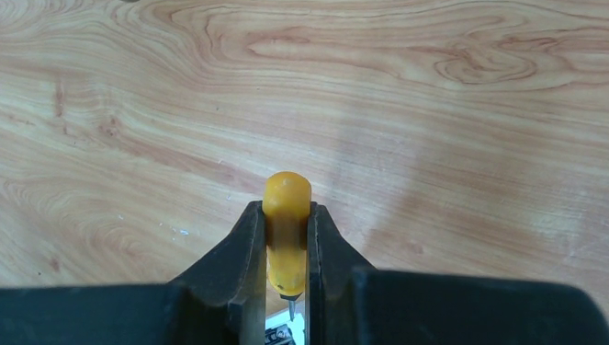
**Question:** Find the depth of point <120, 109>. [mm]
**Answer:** Looks like 336 mm.

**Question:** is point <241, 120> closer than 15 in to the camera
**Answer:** Yes

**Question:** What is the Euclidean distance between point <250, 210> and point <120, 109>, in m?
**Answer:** Estimated: 0.256 m.

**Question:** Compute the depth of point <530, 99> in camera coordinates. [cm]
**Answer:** Maybe 19.0 cm.

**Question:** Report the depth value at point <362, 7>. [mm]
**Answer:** It's about 228 mm away.

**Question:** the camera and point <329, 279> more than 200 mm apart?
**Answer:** No

